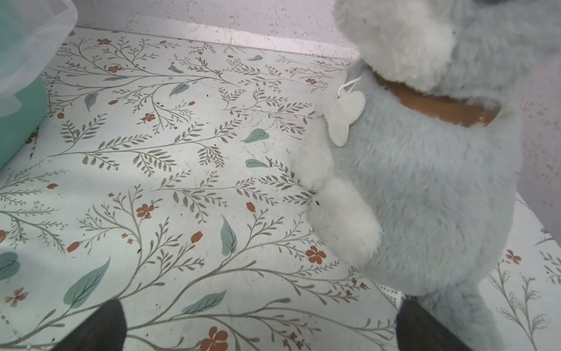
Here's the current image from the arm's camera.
Input: How far off is the point at x=433, y=20 from whoever took this picture, in cm? No need to be exact. Answer in a sentence.
Output: The point at x=433, y=20 lies at roughly 12 cm from the camera.
Input: What's the range from the camera to the point at x=526, y=17, in cm? No need to be exact. Answer in a sentence.
Output: The estimated depth of the point at x=526, y=17 from the camera is 11 cm.
Input: So which is further, the point at x=201, y=263 or the point at x=425, y=236? Answer in a sentence.
Output: Of the point at x=201, y=263 and the point at x=425, y=236, the one sitting further away is the point at x=201, y=263.
Input: What distance is the point at x=31, y=38 from the camera at, in cm? No need to be exact. Answer in a sentence.
Output: The distance between the lens and the point at x=31, y=38 is 19 cm.
Input: What depth would a depth sensor at the camera report for the point at x=536, y=42, in cm? No need to be exact. Answer in a sentence.
Output: The point at x=536, y=42 has a depth from the camera of 11 cm.
Input: How far off is the point at x=301, y=350 from whoever took this picture, in cm? No need to be exact. Answer in a sentence.
Output: The camera sees the point at x=301, y=350 at a depth of 18 cm.
Input: how far away is the point at x=425, y=236 from the point at x=301, y=350
I need it in cm. No need to be exact. Answer in a sentence.
Output: Taking depth into account, the point at x=301, y=350 and the point at x=425, y=236 are 10 cm apart.
